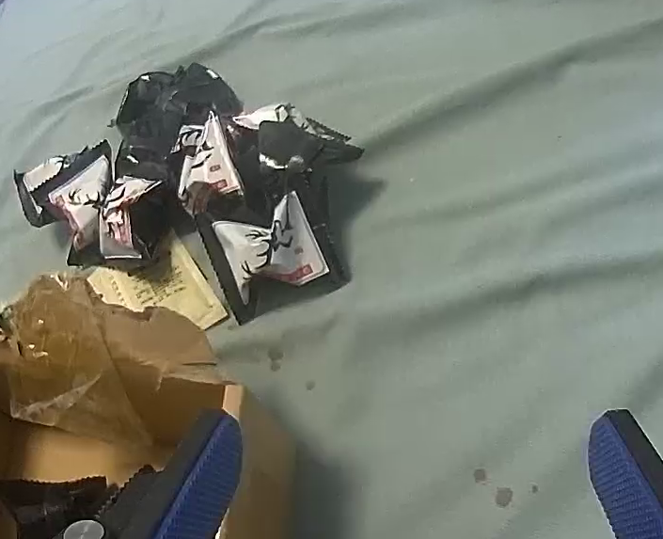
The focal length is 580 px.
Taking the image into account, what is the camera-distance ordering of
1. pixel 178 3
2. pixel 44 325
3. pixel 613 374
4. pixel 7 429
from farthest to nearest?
pixel 178 3 → pixel 7 429 → pixel 613 374 → pixel 44 325

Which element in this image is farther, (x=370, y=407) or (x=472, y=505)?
(x=370, y=407)

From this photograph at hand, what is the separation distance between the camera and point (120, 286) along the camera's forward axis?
0.310 metres

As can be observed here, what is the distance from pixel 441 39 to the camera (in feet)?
1.254

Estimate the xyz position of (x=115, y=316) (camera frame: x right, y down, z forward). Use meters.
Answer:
(-0.081, 0.017, 0.207)

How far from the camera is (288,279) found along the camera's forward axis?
283 millimetres

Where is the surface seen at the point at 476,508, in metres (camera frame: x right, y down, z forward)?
(0.056, 0.096, 0.214)

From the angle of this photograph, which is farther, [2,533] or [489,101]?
[489,101]

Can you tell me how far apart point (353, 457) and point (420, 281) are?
0.297 feet

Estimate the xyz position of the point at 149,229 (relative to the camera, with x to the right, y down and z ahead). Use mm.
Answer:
(-100, -22, 306)

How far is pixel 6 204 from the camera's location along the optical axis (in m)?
0.387

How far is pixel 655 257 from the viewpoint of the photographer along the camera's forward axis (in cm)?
25.3

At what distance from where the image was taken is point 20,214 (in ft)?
1.234

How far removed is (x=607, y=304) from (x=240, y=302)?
0.576ft

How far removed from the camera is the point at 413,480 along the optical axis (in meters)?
0.227

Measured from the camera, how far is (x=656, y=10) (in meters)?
0.363

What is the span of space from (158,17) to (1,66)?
20.3cm

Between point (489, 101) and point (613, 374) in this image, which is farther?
point (489, 101)

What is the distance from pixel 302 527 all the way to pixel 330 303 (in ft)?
0.353

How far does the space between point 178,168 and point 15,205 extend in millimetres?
165

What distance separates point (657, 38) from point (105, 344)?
395mm

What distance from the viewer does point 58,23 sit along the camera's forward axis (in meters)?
0.550

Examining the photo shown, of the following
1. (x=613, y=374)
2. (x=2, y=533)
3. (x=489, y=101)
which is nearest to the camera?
(x=613, y=374)
